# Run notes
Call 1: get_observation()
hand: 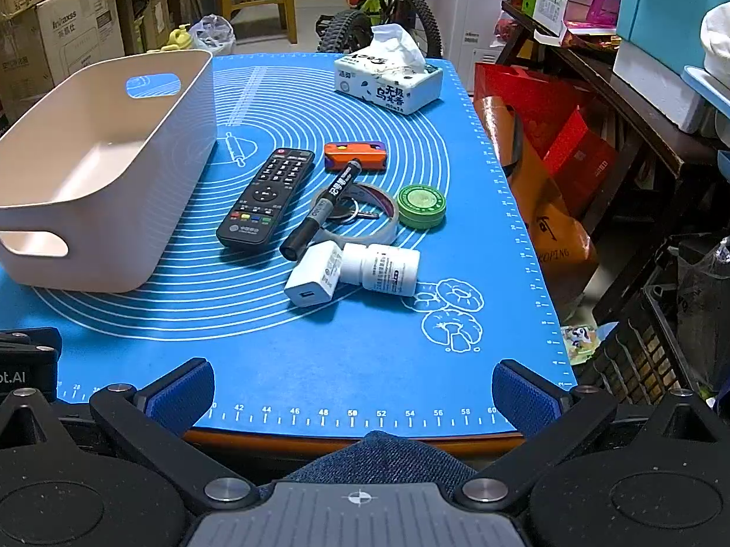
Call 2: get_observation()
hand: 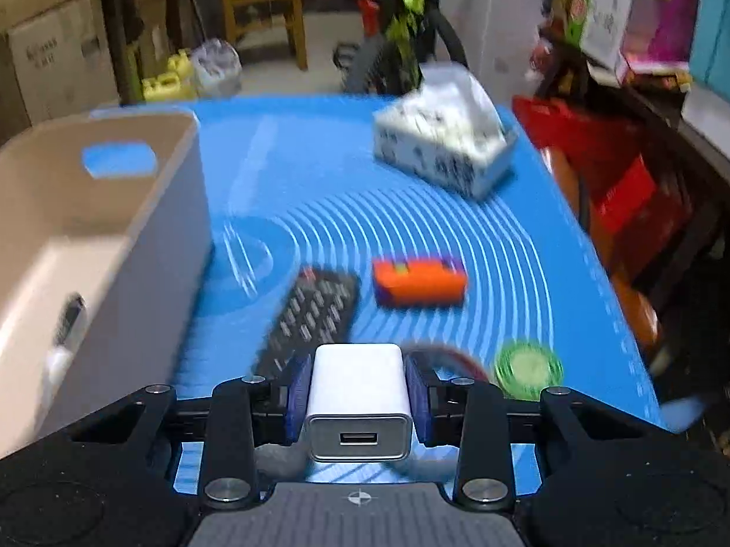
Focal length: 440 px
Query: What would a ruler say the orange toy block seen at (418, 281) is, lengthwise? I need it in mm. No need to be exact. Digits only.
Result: 70
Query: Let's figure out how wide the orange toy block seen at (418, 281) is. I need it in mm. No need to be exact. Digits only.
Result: 40
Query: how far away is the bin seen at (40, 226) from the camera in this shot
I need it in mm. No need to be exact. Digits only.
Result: 343
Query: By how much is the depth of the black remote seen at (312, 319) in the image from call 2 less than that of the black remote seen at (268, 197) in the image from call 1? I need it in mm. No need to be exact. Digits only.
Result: 119
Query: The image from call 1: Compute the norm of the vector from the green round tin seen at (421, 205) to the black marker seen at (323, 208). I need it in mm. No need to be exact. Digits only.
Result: 96
